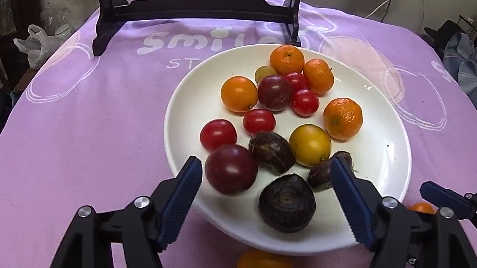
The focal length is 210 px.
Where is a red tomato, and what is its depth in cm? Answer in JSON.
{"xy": [217, 133], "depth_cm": 17.4}
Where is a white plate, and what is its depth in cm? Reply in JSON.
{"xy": [379, 150], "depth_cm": 21.5}
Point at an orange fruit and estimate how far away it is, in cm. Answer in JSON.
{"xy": [342, 115], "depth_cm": 20.2}
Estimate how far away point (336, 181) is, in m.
0.104
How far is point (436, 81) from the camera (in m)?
0.344
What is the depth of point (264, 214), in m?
0.143
